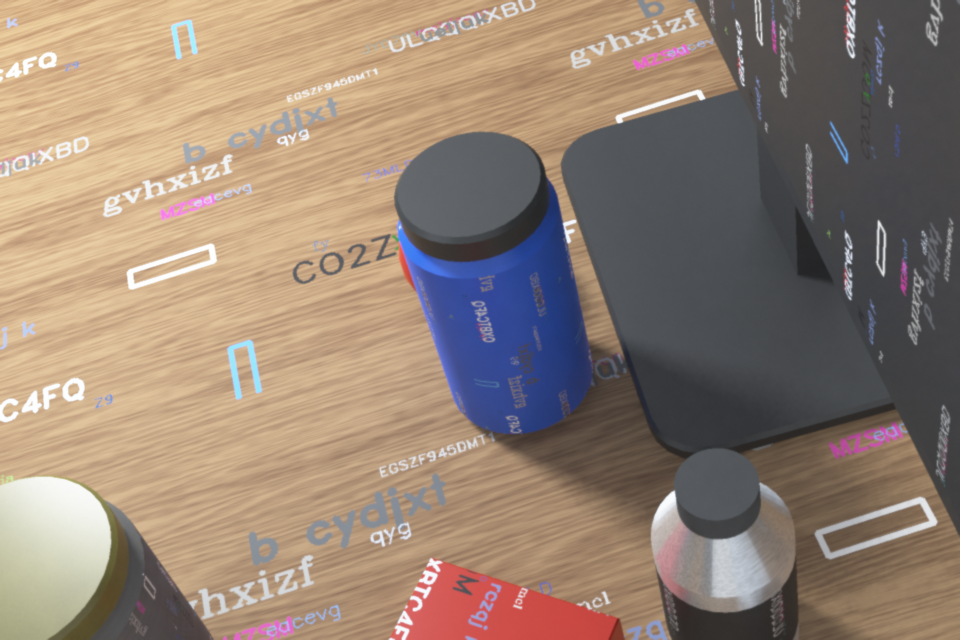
Of the bottle at (725, 553) and pixel (312, 45), the more distant from the viewpoint is pixel (312, 45).
The camera is separated from the jar at (495, 280) by 23.3 in.
From the lens, pixel (294, 372) is about 28.8 in away.
Pixel (397, 278) appears at a camera distance of 29.9 in.
The photo places pixel (114, 596) at a depth of 21.2 in.
Measured point to point, pixel (685, 143) and the jar at (495, 280) are 8.5 in apart.
